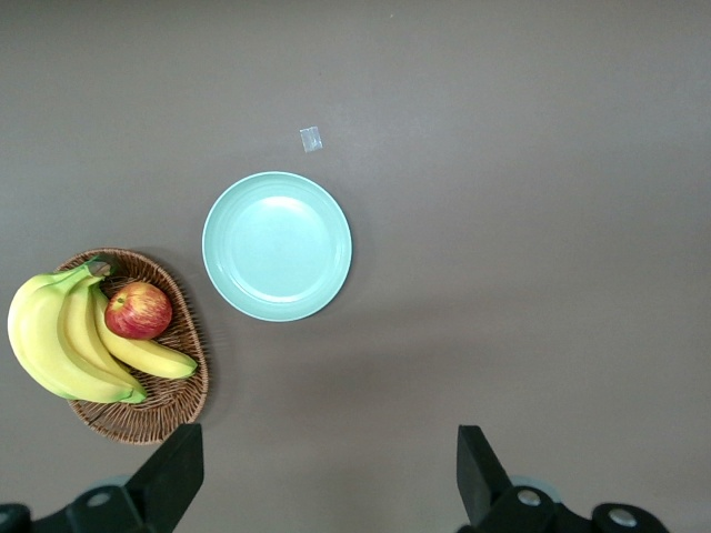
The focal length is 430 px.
### Camera-to-small scrap at (311, 138) range? No need to be exact.
The camera sees the small scrap at (311, 138) at a depth of 57cm.

### Need depth of the wicker basket at (144, 410) from the camera. No need to be exact.
The distance between the lens and the wicker basket at (144, 410) is 61cm.

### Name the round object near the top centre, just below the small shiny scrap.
A plate

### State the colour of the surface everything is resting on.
Grey

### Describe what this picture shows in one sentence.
A wicker basket holding bananas and an apple sits beside an empty turquoise plate on a plain grey surface, with black gripper fingers at the bottom edge.

